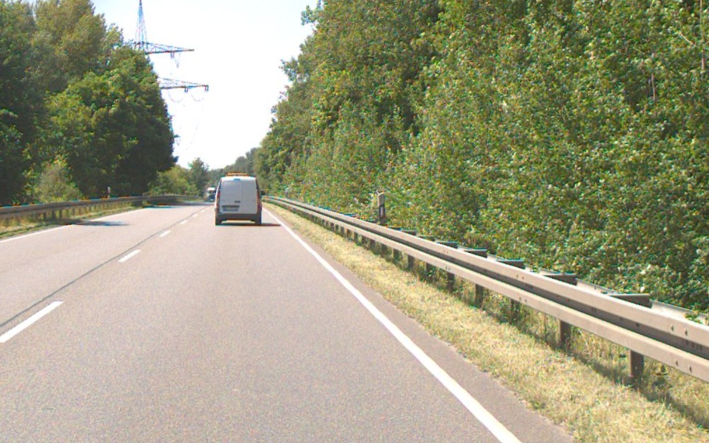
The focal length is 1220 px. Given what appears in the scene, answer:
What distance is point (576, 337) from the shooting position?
11.0m

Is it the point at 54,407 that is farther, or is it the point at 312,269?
the point at 312,269

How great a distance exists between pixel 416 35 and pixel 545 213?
2684 centimetres

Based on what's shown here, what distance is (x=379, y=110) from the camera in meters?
55.2

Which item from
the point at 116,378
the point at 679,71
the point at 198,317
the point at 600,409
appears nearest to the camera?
the point at 600,409

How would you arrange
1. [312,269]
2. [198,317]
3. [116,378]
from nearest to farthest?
[116,378] < [198,317] < [312,269]

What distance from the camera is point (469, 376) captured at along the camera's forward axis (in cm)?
992

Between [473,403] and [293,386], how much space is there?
139cm

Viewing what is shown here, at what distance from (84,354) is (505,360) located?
12.0 ft

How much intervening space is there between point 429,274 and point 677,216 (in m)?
5.57

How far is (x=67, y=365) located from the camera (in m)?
10.1

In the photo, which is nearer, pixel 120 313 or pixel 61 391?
pixel 61 391

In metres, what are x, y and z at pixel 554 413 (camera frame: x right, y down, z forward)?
(1.33, 1.22, 8.32)

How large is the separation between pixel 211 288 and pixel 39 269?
425 centimetres

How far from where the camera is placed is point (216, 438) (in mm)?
7340

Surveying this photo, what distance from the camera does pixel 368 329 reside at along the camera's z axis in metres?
12.9

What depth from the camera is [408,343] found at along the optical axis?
11.9 metres

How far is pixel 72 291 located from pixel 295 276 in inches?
178

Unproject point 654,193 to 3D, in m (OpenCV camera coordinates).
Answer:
(3.27, -0.30, 13.61)

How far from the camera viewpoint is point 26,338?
38.8 ft

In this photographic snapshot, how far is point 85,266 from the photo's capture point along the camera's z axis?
70.8 feet

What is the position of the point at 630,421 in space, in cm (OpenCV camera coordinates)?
(168, 116, 765)
